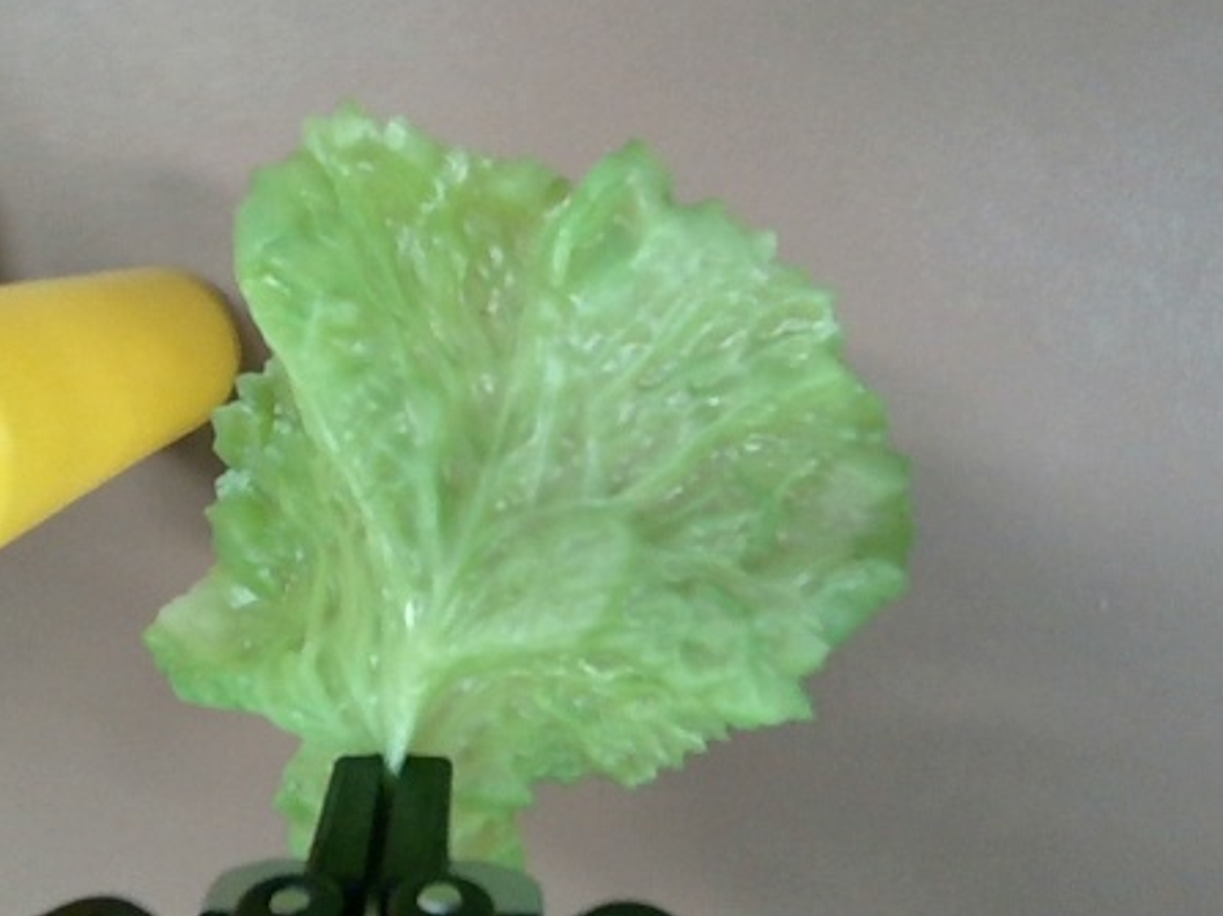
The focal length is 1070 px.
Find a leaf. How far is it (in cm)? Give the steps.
Pixel: (541, 516)
Edges: (222, 461), (907, 555)
Span in the image = √((907 - 222)² + (555 - 461)²) = 691 px
True span ≈ 10.8 cm
Depth = focal length × true span / span in the image = 1070 × 10.8 / 691 = 16.7 cm
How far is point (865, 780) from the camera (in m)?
0.309
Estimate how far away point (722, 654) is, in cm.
16.0
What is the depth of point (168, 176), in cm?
28.7
